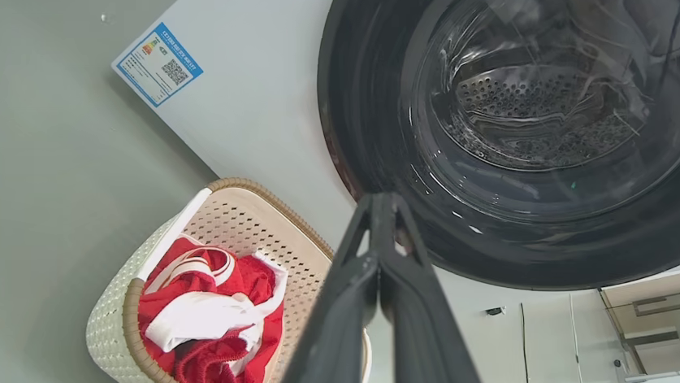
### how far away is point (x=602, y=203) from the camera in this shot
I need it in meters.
0.444 meters

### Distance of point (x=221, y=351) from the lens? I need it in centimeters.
42.1 centimeters

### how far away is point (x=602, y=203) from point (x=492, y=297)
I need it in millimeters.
213 millimeters

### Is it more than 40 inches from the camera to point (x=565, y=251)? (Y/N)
N

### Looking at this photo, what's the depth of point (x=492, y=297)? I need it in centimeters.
57.7 centimeters

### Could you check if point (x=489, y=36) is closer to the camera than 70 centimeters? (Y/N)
Y

